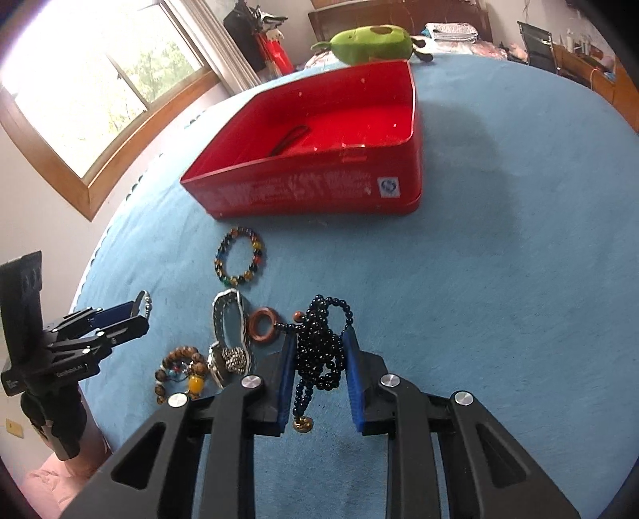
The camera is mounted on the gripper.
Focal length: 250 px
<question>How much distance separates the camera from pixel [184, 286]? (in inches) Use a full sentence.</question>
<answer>The distance between the lens and pixel [184, 286] is 9.7 inches.</answer>
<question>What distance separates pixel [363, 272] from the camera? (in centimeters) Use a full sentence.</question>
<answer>From the lens, pixel [363, 272] is about 18.0 centimeters away.</answer>
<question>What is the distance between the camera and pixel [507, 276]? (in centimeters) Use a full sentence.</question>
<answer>Pixel [507, 276] is at a depth of 13.7 centimeters.</answer>
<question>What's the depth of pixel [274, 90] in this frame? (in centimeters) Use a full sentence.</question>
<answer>Pixel [274, 90] lies at roughly 31.0 centimeters from the camera.</answer>
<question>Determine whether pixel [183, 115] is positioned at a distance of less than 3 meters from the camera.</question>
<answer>yep</answer>
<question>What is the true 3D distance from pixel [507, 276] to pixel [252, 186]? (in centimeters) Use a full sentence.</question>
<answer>Taking depth into account, pixel [507, 276] and pixel [252, 186] are 22.3 centimeters apart.</answer>
